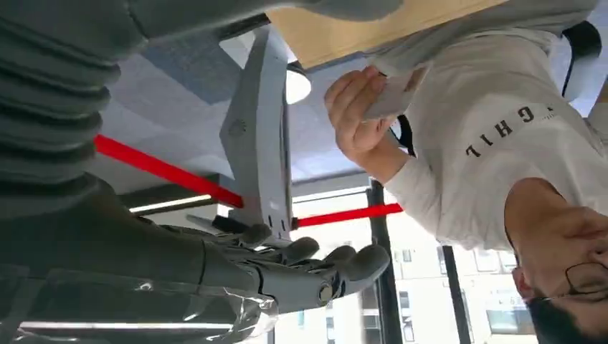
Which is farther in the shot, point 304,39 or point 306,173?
point 306,173

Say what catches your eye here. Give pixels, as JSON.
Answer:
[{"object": "card", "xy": [393, 94]}]

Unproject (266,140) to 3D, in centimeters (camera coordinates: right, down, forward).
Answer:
(-16.6, -14.8, 134.8)

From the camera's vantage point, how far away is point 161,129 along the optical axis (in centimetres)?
227.9

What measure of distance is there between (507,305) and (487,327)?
244 millimetres

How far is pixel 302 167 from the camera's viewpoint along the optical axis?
3.15 m

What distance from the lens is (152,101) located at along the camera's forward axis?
77.08 inches

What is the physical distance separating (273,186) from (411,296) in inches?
87.10

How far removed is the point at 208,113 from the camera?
6.921 ft

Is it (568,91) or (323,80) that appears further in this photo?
(323,80)

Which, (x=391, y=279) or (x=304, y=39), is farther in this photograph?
(x=391, y=279)

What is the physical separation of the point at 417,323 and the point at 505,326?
687 mm

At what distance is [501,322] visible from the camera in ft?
8.25

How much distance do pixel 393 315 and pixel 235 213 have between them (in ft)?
7.54

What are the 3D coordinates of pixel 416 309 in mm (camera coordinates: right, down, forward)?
(1023, 1239, 2811)

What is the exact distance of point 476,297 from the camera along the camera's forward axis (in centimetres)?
264.3

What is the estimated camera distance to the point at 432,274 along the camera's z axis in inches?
112.84

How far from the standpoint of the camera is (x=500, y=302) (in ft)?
8.42
